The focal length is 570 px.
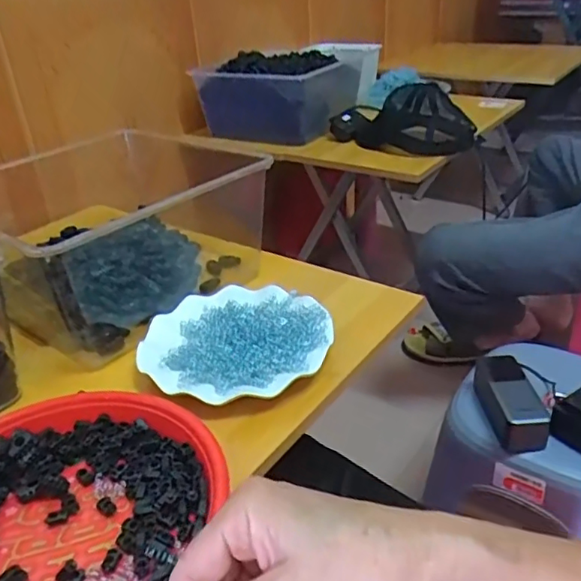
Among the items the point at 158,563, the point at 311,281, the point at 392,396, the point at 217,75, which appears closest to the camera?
the point at 158,563

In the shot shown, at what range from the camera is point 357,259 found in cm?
150.5

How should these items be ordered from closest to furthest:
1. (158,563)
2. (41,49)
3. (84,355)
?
(158,563)
(84,355)
(41,49)

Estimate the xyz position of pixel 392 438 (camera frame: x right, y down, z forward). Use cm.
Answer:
(20.5, 29.5, 113.4)

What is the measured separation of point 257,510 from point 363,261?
4.178ft

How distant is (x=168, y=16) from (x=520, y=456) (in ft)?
3.632

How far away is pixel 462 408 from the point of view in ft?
2.606

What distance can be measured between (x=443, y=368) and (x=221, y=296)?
879mm

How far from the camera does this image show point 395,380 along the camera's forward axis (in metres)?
1.364

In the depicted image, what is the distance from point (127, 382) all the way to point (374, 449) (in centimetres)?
68.8

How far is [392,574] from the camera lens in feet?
0.796

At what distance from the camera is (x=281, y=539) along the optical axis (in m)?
0.251

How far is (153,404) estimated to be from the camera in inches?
18.81

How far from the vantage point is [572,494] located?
66.8 cm

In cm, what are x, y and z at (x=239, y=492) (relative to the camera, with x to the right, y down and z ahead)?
(-2.4, 9.6, 27.0)

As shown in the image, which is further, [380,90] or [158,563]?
[380,90]

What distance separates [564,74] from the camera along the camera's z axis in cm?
215.8

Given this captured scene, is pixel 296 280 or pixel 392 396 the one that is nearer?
pixel 296 280

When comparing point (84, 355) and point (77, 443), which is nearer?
point (77, 443)

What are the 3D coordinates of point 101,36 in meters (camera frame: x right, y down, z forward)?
(-0.442, -0.595, 1.329)

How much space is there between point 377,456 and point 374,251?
60.2 centimetres

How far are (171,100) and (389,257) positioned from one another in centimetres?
69.0

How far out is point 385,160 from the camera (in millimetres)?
1083
